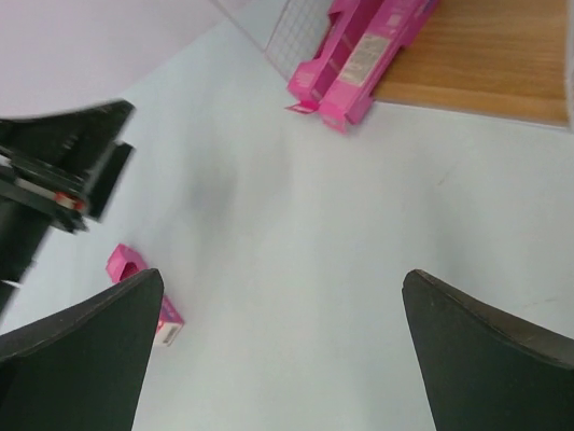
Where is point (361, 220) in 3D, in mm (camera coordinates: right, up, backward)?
(74, -5, -419)

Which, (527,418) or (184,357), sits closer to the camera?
(527,418)

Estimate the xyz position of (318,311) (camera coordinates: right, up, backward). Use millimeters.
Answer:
(31, -96, -415)

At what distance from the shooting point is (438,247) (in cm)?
36.8

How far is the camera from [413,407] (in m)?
0.339

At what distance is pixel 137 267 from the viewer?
57.3 centimetres

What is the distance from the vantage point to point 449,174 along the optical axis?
38.2 cm

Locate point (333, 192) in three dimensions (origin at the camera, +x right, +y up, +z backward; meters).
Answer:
(0.049, 0.024, -0.448)

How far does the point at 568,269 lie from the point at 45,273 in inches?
30.76

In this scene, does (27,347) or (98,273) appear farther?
(98,273)

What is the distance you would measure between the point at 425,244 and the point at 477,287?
57 mm

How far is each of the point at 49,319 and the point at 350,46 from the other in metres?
0.439

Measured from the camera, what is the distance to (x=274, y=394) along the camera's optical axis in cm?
41.5

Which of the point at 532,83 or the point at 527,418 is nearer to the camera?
the point at 527,418

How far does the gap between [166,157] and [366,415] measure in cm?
45.8

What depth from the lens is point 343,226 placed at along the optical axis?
1.404ft

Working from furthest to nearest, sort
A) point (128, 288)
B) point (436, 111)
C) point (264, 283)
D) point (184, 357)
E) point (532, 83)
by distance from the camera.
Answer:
point (184, 357) → point (264, 283) → point (436, 111) → point (532, 83) → point (128, 288)

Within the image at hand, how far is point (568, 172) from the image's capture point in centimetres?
32.8

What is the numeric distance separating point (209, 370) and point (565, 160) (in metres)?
0.402

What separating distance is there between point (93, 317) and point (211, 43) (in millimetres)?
644

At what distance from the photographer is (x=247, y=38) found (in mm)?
616

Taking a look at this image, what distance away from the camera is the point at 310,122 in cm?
49.6

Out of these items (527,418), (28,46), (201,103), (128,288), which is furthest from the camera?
(28,46)
